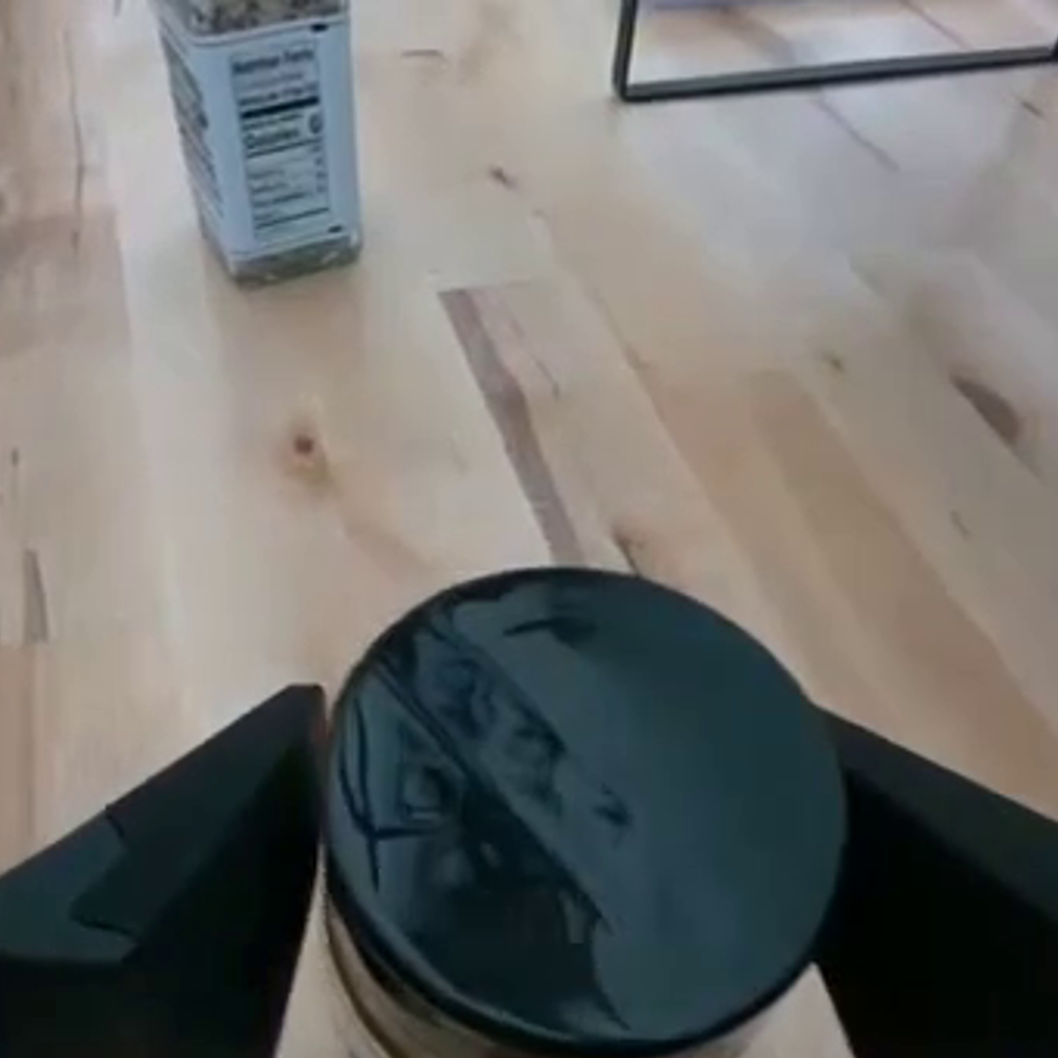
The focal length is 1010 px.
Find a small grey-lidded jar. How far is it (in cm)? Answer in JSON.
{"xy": [255, 51], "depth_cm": 25.0}
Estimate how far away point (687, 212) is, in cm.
33.6
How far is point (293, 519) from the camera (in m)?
0.25
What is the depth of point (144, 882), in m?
0.07
